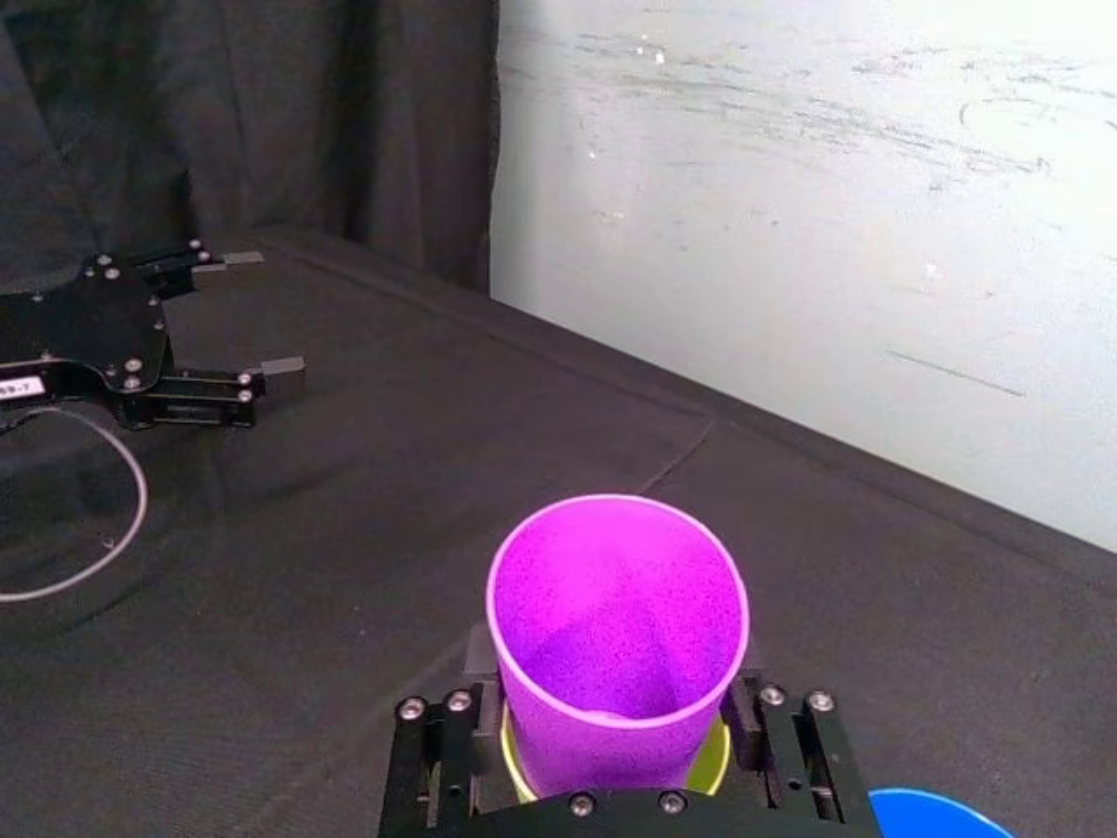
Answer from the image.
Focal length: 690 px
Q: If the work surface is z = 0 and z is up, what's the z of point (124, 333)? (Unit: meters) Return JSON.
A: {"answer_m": 0.120}
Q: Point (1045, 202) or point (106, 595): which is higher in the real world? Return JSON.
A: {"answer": "point (1045, 202)"}
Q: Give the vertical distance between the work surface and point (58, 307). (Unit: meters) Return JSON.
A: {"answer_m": 0.129}
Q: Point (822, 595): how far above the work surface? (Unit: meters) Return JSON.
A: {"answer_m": 0.000}
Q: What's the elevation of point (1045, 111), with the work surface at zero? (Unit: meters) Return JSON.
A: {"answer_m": 0.177}
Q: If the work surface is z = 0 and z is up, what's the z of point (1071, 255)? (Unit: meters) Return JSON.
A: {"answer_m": 0.080}
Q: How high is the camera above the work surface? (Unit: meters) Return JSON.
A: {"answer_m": 0.257}
